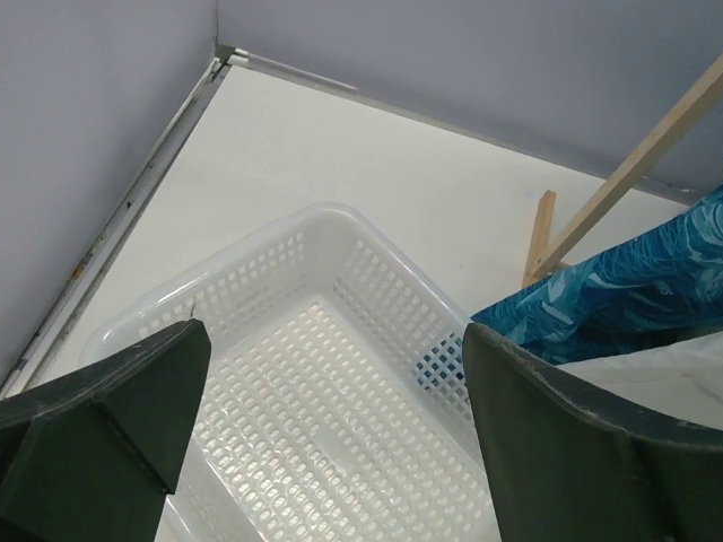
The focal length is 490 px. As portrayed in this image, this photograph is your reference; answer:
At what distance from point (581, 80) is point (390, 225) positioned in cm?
31.1

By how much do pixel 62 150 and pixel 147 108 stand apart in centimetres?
16.0

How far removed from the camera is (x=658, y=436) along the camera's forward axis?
0.210 feet

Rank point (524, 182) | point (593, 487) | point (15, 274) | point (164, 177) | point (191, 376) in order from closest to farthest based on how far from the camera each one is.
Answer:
point (593, 487) < point (191, 376) < point (15, 274) < point (164, 177) < point (524, 182)

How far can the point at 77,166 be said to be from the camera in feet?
1.50

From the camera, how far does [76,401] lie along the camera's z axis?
0.08m

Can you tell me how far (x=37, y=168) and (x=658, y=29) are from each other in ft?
2.15

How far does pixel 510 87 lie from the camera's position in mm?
660

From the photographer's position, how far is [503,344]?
0.12 meters

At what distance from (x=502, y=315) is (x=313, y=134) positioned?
1.227 feet

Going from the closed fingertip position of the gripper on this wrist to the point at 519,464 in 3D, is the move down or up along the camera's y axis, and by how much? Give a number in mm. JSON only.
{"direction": "down", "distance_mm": 21}

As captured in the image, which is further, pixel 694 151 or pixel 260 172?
pixel 694 151

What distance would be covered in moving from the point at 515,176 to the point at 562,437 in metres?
0.64

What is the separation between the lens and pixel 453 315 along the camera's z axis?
0.42 meters

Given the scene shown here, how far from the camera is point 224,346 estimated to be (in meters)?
0.46

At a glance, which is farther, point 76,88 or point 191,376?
point 76,88

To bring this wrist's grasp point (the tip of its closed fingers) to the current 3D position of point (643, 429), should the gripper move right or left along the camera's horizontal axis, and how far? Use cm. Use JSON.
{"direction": "right", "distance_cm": 4.8}

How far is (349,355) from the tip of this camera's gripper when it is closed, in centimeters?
34.8

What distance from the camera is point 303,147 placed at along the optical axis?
626 millimetres

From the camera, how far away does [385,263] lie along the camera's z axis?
443 millimetres

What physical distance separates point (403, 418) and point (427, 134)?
397mm

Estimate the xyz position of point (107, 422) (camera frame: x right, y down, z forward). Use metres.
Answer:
(-0.047, 0.028, 0.089)

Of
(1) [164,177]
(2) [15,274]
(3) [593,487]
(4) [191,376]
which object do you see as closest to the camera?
(3) [593,487]

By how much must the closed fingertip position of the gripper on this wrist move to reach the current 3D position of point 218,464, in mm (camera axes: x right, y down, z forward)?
(-114, 148, 264)

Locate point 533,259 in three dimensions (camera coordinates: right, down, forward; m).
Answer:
(0.203, -0.014, 0.583)

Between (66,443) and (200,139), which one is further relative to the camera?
(200,139)

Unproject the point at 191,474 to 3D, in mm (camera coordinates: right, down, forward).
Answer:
(-143, 171, 403)
